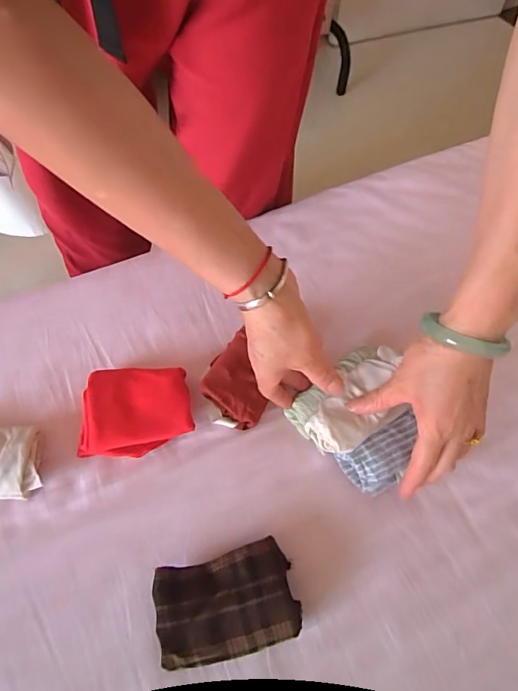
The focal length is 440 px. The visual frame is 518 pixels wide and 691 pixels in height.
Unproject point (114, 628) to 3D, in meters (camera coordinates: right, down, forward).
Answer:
(-0.113, 0.221, 0.345)

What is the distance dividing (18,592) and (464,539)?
1.224 feet

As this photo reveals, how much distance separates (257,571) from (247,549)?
0.019 metres

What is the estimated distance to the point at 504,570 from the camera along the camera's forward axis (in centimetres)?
37.9

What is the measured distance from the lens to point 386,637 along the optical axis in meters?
0.348

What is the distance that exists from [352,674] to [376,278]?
1.290 ft

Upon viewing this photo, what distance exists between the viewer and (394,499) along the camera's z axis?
1.307 ft

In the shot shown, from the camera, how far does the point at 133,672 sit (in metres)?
0.331

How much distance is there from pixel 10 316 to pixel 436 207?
1.773 ft

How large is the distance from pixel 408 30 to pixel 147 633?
7.601 ft

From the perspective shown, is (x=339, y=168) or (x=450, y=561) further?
(x=339, y=168)

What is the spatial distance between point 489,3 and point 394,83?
1.488 feet

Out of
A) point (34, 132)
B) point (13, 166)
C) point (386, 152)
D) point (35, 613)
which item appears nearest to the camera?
point (34, 132)

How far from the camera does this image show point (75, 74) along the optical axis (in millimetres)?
240

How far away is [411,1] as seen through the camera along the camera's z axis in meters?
1.853

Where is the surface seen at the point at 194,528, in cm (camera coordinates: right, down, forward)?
(-5.6, 15.8, 38.2)

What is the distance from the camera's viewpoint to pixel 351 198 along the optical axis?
1.952ft

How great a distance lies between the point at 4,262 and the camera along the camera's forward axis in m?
1.088

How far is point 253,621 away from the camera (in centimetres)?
32.3

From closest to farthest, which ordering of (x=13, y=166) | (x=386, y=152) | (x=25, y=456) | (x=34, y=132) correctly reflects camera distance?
1. (x=34, y=132)
2. (x=25, y=456)
3. (x=13, y=166)
4. (x=386, y=152)

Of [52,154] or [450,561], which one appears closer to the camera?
[52,154]

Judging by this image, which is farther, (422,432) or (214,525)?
(214,525)

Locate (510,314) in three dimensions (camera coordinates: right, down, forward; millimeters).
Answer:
(177, -22, 311)
